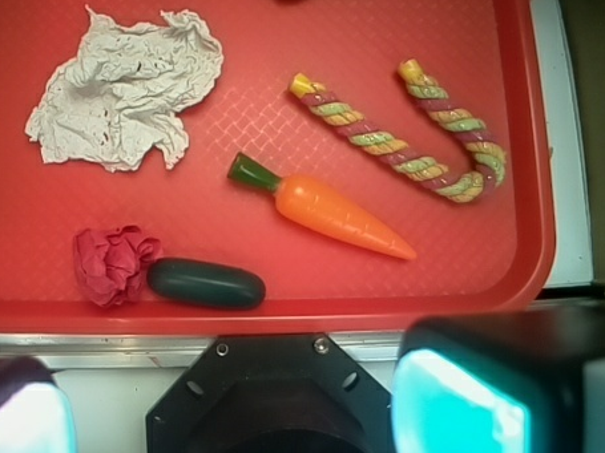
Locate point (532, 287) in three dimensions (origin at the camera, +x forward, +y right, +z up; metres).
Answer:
(0.298, 0.148, -0.039)

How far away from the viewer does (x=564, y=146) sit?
32.2 cm

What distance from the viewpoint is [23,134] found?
0.849ft

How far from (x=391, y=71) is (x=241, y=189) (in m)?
0.13

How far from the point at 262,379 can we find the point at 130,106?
185 mm

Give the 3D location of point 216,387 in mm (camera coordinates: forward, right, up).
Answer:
(263, -51, -98)

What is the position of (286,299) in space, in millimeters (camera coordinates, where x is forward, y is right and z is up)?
(284, -10, -47)

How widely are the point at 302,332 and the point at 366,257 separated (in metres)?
0.06

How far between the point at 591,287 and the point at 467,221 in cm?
10.7

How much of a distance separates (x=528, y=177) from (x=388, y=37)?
0.13m

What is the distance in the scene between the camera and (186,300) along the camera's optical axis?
0.26 metres

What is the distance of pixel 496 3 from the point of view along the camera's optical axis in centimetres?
31.0

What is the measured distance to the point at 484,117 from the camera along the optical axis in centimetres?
30.8

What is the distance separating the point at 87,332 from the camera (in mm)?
255

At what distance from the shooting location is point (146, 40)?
0.873ft

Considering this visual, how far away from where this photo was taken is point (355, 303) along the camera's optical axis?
0.29 metres

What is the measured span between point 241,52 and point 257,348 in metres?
0.19

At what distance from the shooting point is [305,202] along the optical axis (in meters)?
0.26
